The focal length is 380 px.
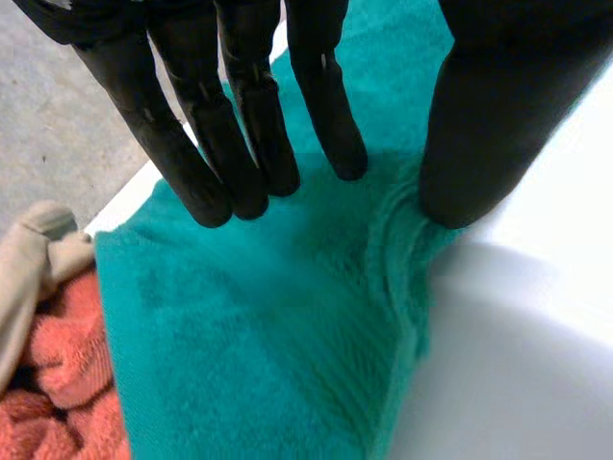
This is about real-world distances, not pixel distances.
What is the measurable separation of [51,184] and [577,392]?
607mm

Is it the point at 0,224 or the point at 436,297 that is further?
the point at 0,224

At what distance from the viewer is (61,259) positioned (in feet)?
0.740

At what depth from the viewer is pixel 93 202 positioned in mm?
556

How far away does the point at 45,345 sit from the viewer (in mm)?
185

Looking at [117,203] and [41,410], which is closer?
[41,410]

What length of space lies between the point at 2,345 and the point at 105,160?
17.06 inches

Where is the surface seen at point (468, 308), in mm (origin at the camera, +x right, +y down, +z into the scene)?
(55, 27, 128)

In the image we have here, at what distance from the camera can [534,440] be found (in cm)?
9.9

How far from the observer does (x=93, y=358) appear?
0.597ft

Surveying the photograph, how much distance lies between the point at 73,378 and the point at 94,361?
0.037 ft

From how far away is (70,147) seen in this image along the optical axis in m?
0.522

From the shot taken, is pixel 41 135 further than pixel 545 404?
Yes

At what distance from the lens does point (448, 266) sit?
0.141m

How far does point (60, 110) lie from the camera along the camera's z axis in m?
0.505

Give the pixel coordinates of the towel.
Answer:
(268, 336)

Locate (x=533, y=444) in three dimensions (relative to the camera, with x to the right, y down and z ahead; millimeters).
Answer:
(60, 57, 99)
